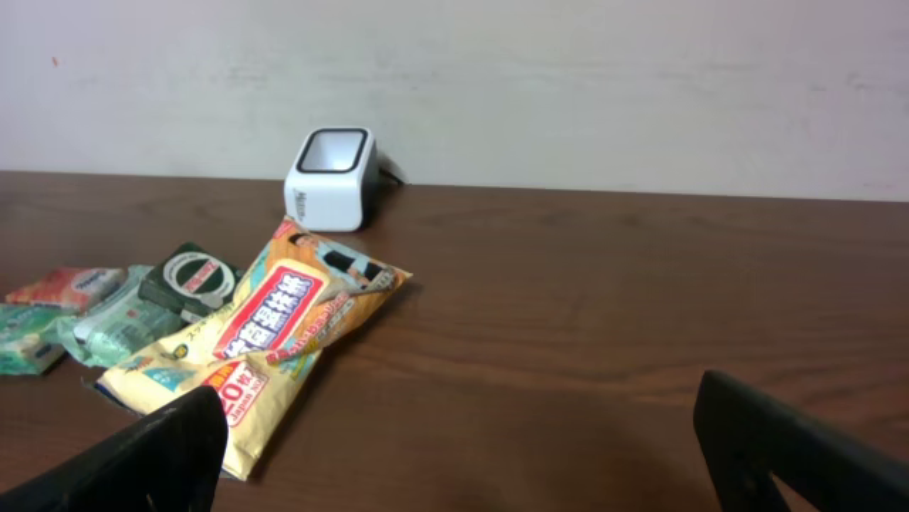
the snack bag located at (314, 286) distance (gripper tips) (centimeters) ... 26.8
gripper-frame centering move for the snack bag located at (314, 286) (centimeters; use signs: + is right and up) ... (-10.3, -9.3)
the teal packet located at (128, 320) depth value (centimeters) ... 34.4
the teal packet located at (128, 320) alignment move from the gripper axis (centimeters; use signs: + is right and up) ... (-24.4, -11.7)
